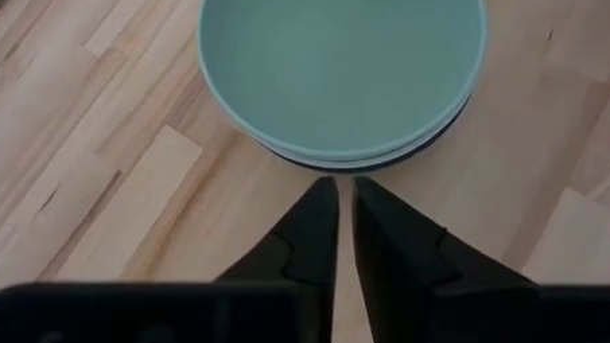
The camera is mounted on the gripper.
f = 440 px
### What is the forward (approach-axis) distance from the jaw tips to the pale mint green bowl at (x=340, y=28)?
~7.3in

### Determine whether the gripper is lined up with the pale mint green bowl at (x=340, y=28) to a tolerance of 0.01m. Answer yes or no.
no

